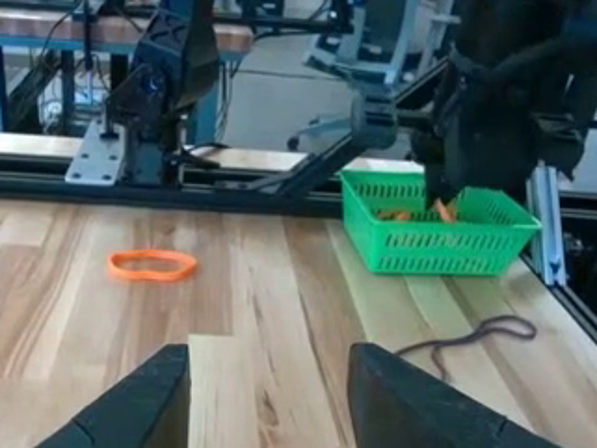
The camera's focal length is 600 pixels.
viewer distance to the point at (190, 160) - 25 in
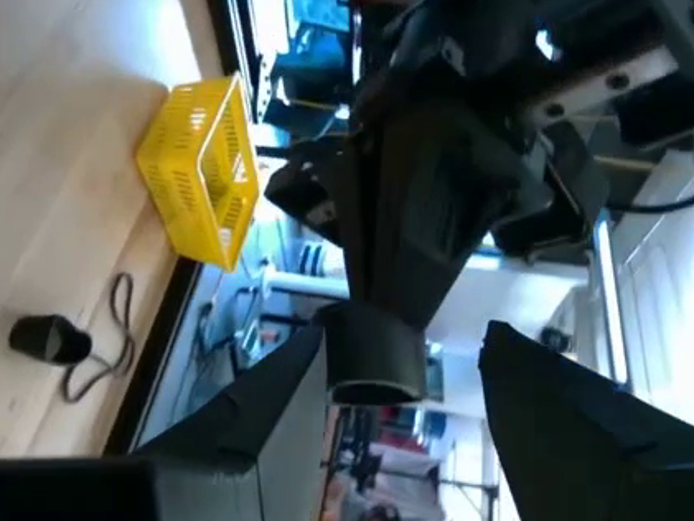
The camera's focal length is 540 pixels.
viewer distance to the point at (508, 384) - 3 in
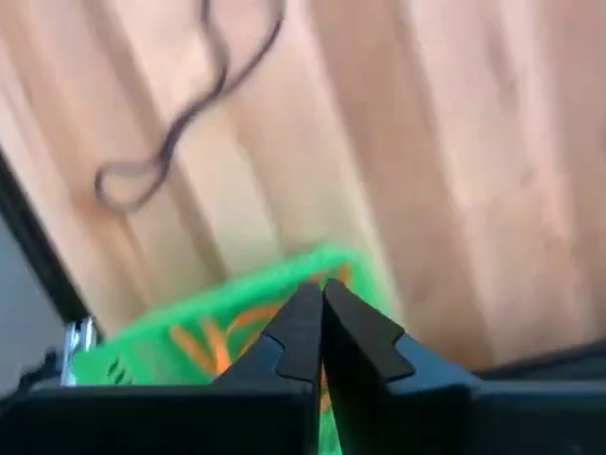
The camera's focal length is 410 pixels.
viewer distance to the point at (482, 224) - 9 in
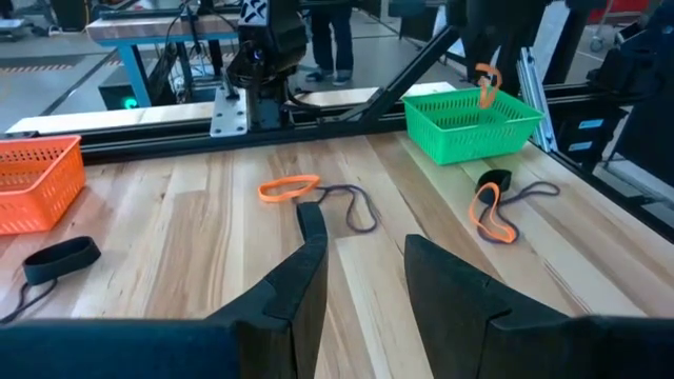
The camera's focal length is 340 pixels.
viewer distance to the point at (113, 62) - 144 in
